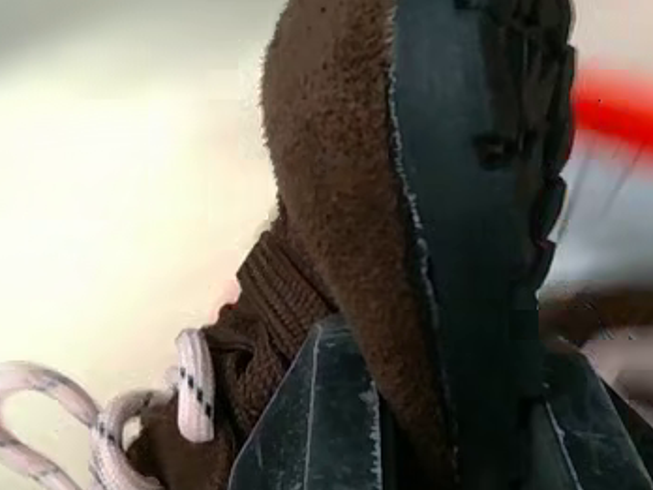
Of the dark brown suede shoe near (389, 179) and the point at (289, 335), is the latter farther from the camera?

yes

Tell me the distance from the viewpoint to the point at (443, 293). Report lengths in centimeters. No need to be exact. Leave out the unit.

7

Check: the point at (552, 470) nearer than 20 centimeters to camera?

yes

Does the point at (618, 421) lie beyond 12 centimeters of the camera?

no

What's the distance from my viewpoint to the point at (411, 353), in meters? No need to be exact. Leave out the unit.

0.07

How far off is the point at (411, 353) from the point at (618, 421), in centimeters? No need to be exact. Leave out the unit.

2

